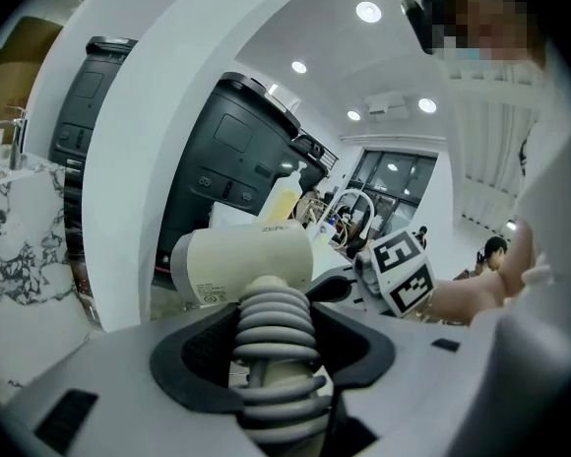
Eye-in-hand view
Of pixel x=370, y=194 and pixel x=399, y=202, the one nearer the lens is pixel x=399, y=202.
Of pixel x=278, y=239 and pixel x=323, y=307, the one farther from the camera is pixel x=278, y=239.
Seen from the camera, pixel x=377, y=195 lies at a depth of 5.175 metres.
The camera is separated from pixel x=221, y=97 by 0.467 metres.
